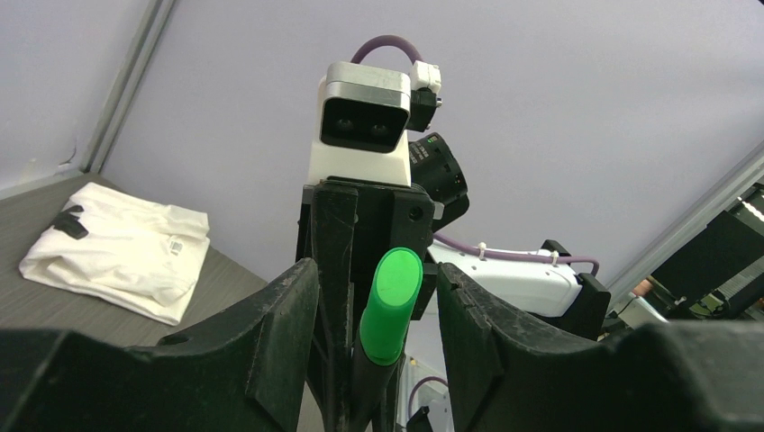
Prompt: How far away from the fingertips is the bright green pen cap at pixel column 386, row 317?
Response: 3 cm.

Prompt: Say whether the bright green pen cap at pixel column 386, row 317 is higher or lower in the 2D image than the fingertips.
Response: Lower.

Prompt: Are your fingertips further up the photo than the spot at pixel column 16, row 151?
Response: No.

